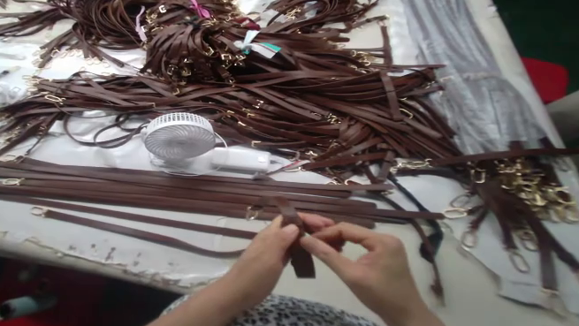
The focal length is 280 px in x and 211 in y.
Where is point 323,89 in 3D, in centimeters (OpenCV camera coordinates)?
(9.3, -28.6, 83.1)

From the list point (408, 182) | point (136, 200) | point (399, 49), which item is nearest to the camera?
point (136, 200)

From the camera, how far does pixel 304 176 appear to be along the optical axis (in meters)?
0.761

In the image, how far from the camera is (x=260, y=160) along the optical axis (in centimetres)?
74.4

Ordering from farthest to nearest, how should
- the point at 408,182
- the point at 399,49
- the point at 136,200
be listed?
1. the point at 399,49
2. the point at 408,182
3. the point at 136,200

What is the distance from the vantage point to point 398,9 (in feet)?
3.833

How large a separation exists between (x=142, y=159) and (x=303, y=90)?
0.535m

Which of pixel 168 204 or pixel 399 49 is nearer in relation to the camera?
pixel 168 204

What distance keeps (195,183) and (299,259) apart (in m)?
0.449

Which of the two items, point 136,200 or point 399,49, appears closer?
point 136,200

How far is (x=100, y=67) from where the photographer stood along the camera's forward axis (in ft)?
2.800

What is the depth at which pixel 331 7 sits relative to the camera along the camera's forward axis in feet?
3.396

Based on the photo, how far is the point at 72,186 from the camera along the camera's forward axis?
66.3 centimetres

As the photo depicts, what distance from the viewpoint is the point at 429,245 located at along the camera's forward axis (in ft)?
2.391

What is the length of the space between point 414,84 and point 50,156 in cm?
112.1

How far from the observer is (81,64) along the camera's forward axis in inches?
33.79

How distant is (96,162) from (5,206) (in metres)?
0.268

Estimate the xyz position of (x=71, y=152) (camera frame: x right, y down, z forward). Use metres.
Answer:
(-0.633, -0.031, 0.690)

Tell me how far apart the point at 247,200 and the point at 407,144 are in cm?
45.1

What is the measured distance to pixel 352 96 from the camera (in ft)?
2.760

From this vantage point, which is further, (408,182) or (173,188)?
(408,182)

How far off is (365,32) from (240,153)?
820mm

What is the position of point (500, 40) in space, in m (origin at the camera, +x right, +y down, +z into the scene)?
(0.729, -0.596, 1.155)
